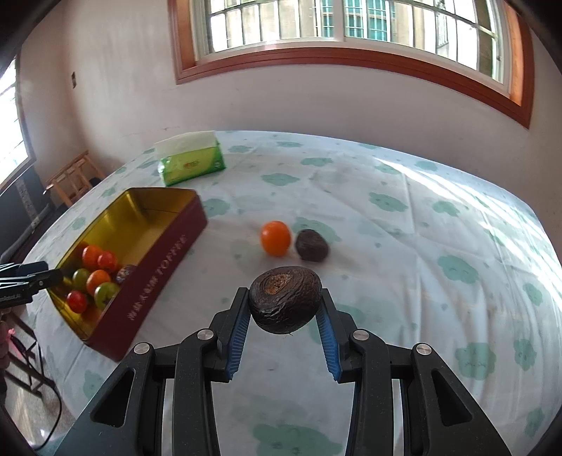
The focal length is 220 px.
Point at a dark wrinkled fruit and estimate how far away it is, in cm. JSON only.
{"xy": [285, 296], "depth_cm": 10.0}
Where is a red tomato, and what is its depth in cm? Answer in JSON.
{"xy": [276, 235], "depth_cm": 22.5}
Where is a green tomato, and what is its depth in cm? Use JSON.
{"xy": [106, 290], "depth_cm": 17.7}
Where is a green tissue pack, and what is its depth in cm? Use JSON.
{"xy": [188, 155], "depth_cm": 37.2}
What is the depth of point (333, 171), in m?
0.384
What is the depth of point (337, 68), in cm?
54.4
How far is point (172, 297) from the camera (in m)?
0.209
